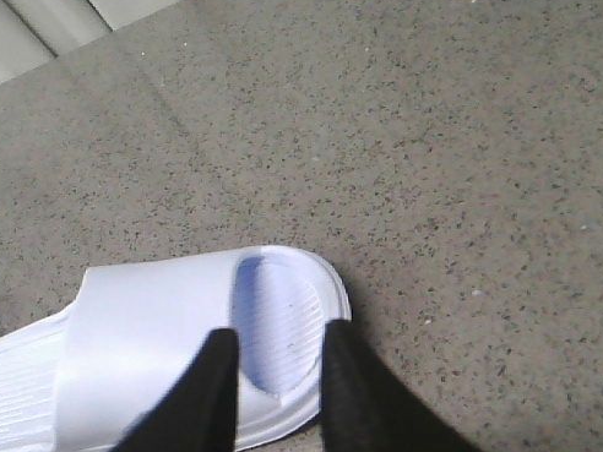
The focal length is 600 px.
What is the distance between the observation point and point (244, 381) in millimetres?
244

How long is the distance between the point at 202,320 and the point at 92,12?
0.463 meters

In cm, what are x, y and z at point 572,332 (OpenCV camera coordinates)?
(10.4, 4.1, 23.8)

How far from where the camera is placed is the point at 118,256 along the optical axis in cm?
38.6

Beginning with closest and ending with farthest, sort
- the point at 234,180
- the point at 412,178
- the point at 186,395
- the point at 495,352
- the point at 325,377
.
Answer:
the point at 186,395, the point at 325,377, the point at 495,352, the point at 412,178, the point at 234,180

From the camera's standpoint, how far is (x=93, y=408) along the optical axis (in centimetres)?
25.3

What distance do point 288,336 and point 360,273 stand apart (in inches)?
2.00

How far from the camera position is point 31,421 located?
289mm

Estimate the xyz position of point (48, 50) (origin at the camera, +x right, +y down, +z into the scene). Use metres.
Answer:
(-0.274, -0.190, 0.639)

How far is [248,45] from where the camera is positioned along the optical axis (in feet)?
1.580

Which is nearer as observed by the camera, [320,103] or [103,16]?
[320,103]

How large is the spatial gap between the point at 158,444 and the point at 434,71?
0.330 m

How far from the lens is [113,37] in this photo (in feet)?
1.996

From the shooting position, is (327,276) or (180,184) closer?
(327,276)

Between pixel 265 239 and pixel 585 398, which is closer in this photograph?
pixel 585 398

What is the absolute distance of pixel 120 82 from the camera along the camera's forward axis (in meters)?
0.539

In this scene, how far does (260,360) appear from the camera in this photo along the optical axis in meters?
0.262

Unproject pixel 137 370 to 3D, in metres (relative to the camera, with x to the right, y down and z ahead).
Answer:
(-0.069, 0.061, 0.255)

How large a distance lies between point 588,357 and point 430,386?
60 mm

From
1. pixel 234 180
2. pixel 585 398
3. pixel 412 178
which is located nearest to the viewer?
pixel 585 398

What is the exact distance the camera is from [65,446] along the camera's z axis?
0.260 meters

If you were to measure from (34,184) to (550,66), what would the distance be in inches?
15.46

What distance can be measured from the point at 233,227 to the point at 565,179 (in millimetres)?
180
